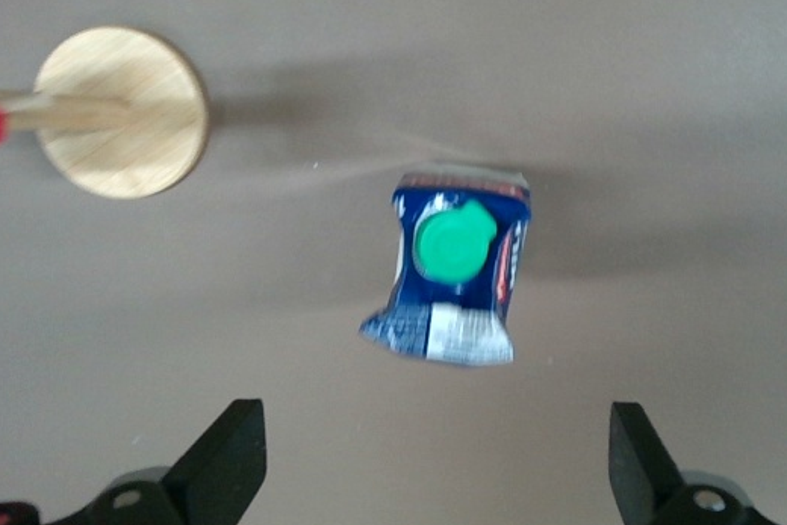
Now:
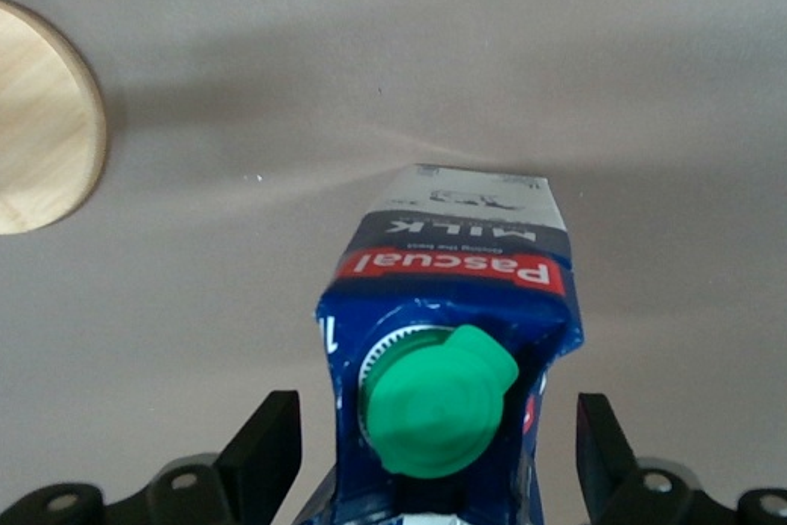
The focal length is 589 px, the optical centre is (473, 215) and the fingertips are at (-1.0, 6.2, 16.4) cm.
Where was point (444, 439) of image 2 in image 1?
[458, 260]
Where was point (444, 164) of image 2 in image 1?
[449, 160]
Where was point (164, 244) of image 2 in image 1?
[240, 210]
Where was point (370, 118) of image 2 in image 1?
[398, 126]
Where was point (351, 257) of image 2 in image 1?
[407, 179]
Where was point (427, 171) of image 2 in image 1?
[438, 163]
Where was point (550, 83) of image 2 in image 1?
[526, 107]
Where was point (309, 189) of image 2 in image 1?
[351, 175]
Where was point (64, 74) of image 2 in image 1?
[185, 84]
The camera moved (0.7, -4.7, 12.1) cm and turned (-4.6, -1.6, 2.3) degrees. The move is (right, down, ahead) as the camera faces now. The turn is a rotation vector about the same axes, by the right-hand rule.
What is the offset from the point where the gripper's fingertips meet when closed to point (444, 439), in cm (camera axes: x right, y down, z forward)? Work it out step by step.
Match in image 1: (458, 260)
Lens distortion: small
With the camera's turn undone = (458, 260) rotated by (4.6, 1.6, -2.3) degrees = (475, 213)
Parallax in y = 213 - 439 = -226 px
Pixels from centre = 213 - 215 = -2 px
Depth = (focal length * move down - pixels from centre * move ahead) / parallax = (589 * (-4.7) - (-2) * 12.1) / (-226) = (-2768.3 - (-24.2)) / (-226) = -2744.1 / (-226) = 12.1 cm
Right of the camera = (x - centre x) * depth / focal length = (444 - 473) * 12.1 / 589 = -0.6 cm
Down from the camera = (y - centre y) * depth / focal length = (439 - 215) * 12.1 / 589 = 4.6 cm
From the fingertips = (right, down, depth) - fingertips = (-0.6, 4.6, 12.1) - (-1.0, 6.2, 16.4) = (0.4, -1.6, -4.3) cm
If I closed now, would that point be between the fingertips? no
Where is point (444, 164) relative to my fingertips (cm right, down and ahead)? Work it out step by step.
Match in image 1: (449, 160)
Lens distortion: small
With the camera's turn undone = (449, 160) rotated by (4.6, 1.6, -2.3) degrees = (462, 113)
Parallax in y = 113 - 164 = -51 px
Pixels from centre = 113 - 215 = -102 px
Depth = (focal length * move down - pixels from centre * move ahead) / parallax = (589 * (-4.7) - (-102) * 12.1) / (-51) = (-2768.3 - (-1234.2)) / (-51) = -1534.1 / (-51) = 30.1 cm
Right of the camera = (x - centre x) * depth / focal length = (444 - 473) * 30.1 / 589 = -1.5 cm
Down from the camera = (y - centre y) * depth / focal length = (164 - 215) * 30.1 / 589 = -2.6 cm
From the fingertips = (right, down, depth) - fingertips = (-1.5, -2.6, 30.1) - (-1.0, 6.2, 16.4) = (-0.5, -8.8, 13.7) cm
If I closed now, would that point be between the fingertips? no
